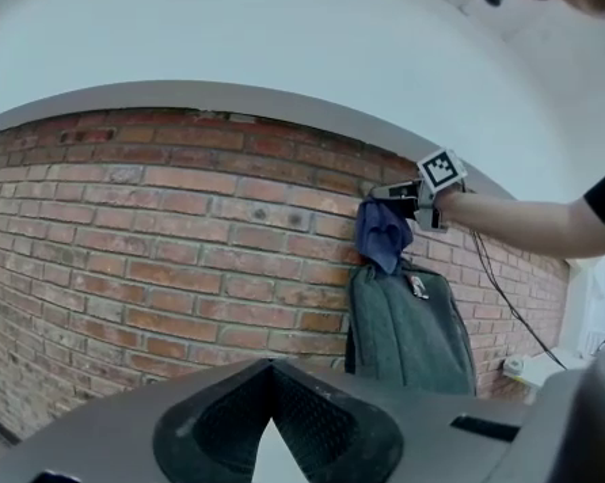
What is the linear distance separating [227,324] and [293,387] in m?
0.394

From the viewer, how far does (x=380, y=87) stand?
40.7 centimetres

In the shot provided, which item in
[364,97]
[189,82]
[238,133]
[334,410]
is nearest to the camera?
[334,410]

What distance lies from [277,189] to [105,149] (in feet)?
1.575

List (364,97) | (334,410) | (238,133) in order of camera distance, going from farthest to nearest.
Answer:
(238,133)
(364,97)
(334,410)

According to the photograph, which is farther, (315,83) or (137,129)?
(137,129)

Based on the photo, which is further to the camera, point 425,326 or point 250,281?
point 250,281

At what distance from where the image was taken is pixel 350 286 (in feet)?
1.367

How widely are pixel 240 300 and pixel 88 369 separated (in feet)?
1.598

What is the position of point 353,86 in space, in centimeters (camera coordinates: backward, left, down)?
(-38.9, -11.8, -33.0)

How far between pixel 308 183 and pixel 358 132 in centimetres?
17.3

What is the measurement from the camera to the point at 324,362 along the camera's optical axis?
468 mm

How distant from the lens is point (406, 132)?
0.430m

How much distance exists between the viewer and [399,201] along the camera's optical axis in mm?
433

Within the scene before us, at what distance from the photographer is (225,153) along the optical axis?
0.451m

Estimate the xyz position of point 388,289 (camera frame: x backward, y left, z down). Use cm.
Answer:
(-39.4, -17.3, 9.3)

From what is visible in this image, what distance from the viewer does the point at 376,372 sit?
0.278 metres

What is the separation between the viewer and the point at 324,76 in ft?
1.224

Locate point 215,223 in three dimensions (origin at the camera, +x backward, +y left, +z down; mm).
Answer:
(-431, 195, -44)

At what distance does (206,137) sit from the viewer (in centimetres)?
44.2

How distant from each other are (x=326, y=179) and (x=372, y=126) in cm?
16.3

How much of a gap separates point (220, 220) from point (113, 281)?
12.08 inches

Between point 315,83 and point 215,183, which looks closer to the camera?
point 315,83
